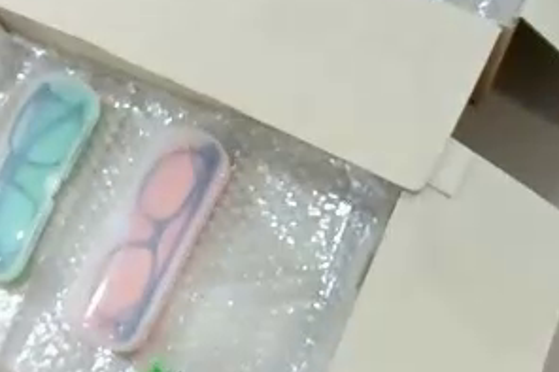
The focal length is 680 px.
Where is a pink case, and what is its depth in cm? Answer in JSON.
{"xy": [155, 235], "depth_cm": 47.1}
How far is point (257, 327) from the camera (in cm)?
44.8
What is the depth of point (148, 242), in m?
0.468
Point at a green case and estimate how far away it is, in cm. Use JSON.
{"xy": [27, 180], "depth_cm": 44.5}
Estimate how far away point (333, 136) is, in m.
0.383
